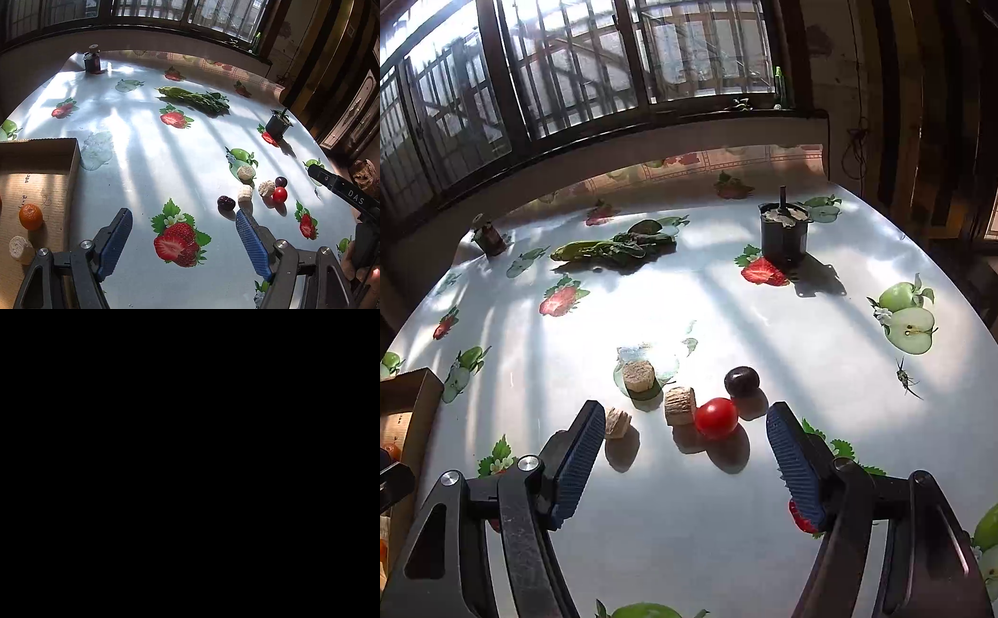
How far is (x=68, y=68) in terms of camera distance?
1.320 ft

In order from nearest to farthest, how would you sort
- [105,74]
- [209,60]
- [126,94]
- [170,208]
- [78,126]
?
1. [170,208]
2. [78,126]
3. [126,94]
4. [105,74]
5. [209,60]

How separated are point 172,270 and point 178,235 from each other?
46 millimetres

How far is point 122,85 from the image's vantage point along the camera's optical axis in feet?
1.336

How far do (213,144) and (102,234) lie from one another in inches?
10.85

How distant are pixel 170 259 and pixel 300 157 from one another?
17.00 inches

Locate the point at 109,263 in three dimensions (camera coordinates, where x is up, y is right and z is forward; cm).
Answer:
(-5.4, -4.0, 6.3)

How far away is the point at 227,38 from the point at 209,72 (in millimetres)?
809

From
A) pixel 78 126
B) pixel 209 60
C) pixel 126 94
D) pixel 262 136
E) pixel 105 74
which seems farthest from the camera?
pixel 209 60

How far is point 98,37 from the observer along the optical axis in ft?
2.664

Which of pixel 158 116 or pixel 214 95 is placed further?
pixel 214 95

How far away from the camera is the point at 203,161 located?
0.942 ft

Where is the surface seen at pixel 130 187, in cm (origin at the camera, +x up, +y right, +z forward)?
(-4.5, -8.3, 21.7)

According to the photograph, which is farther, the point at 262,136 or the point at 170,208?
the point at 262,136

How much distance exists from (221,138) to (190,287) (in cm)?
28.1

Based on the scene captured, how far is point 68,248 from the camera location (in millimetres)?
130

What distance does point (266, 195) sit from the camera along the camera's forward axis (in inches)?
10.31

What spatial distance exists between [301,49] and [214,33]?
2.529 ft

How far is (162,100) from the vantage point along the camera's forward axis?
39.4 cm

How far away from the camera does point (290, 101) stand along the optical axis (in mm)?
1213

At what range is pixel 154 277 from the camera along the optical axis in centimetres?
14.6

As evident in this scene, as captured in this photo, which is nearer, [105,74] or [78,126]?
[78,126]

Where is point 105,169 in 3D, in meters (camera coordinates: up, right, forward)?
(-0.021, -0.126, 0.225)
